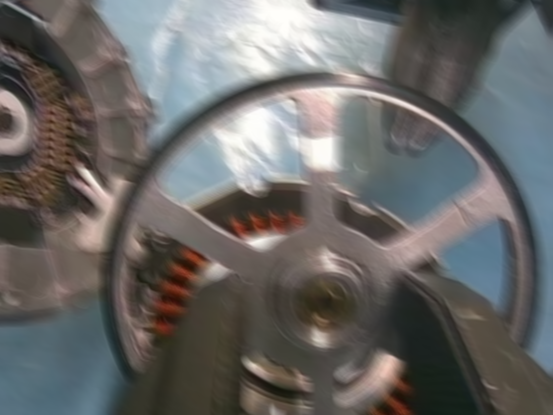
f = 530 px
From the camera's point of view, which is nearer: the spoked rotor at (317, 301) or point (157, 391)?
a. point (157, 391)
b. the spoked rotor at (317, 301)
a

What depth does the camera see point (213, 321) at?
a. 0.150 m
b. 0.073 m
b

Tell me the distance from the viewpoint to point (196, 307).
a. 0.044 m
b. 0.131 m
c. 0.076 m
c

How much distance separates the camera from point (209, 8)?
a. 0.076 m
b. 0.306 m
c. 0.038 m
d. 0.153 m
b

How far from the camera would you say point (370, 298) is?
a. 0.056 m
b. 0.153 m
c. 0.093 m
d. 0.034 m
c

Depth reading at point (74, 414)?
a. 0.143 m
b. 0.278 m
a

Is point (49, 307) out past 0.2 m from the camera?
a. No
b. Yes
a

